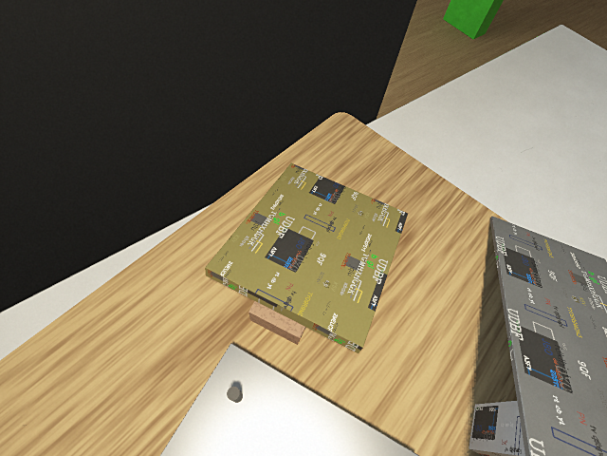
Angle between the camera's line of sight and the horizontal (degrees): 60 degrees
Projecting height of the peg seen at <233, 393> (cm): 2.8 cm
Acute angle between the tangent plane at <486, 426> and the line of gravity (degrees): 0 degrees
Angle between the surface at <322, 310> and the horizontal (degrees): 12 degrees
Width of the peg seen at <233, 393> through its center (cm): 0.7 cm
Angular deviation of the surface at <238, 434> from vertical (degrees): 90 degrees
